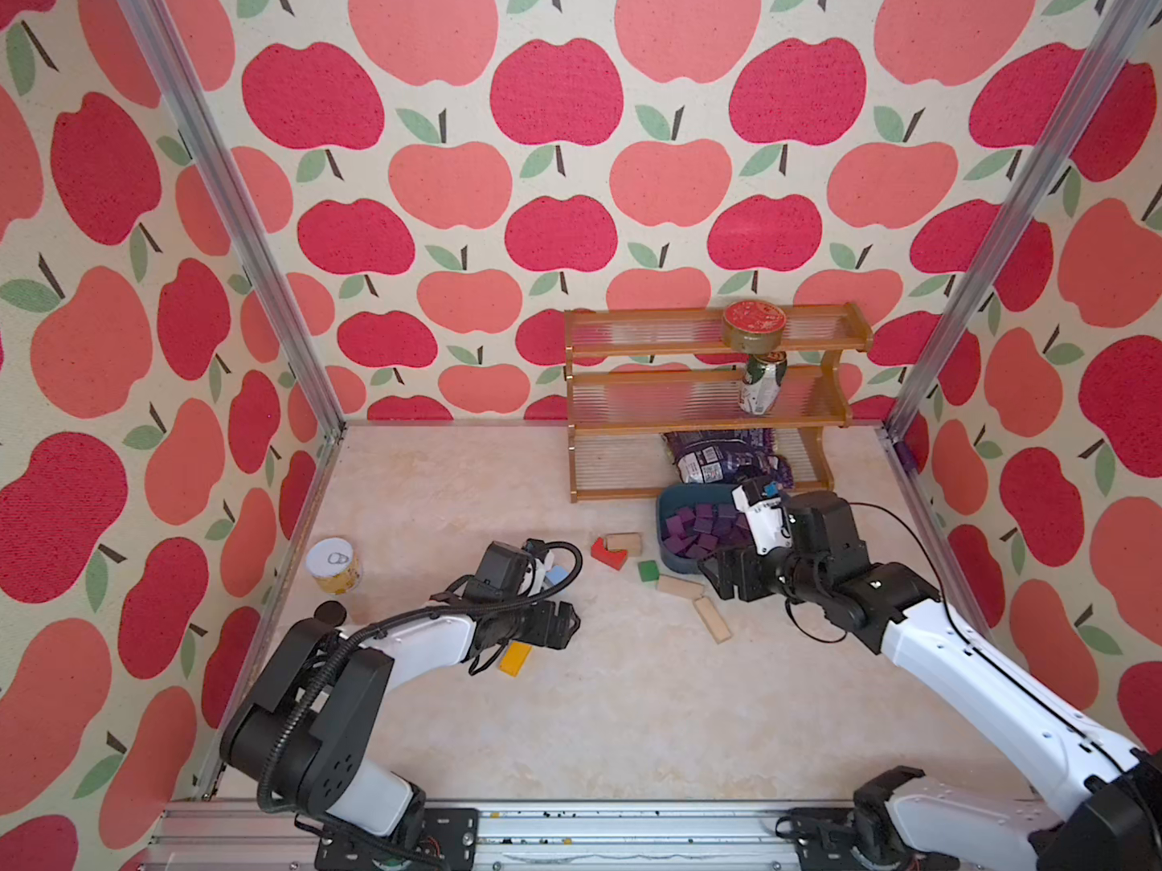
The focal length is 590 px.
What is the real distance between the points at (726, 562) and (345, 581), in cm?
61.5
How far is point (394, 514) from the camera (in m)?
1.100
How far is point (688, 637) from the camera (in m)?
0.937
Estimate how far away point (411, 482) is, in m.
1.144
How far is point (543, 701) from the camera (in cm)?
87.1
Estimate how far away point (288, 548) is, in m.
1.100
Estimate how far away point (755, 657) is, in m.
0.915
